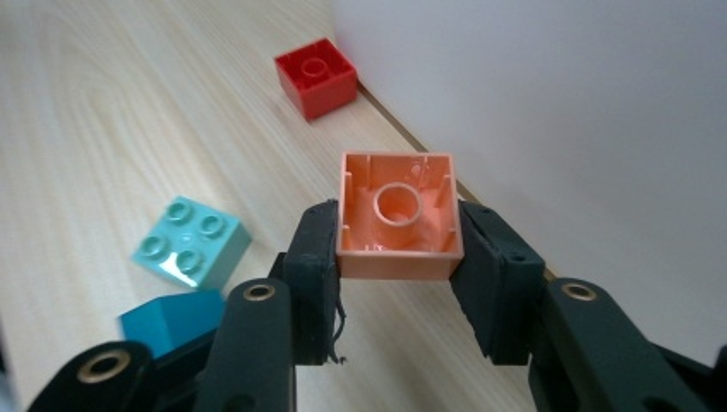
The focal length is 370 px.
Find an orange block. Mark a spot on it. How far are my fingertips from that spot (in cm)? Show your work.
Where the fingertips would meet: pixel (392, 227), depth ≈ 11.2 cm
Orange block: pixel (400, 229), depth ≈ 9.1 cm
Forward = object depth - fingertip depth = 9.1 - 11.2 = -2.1 cm
Right of the fingertips ≈ 0.0 cm
Down from the fingertips ≈ -0.1 cm
Total distance = √(forward² + right² + down²) = √((-2.1)² + 0.0² + (-0.1)²) = 2.1 cm
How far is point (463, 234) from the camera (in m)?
0.090
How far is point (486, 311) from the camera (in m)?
0.077
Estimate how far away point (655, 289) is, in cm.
10.6
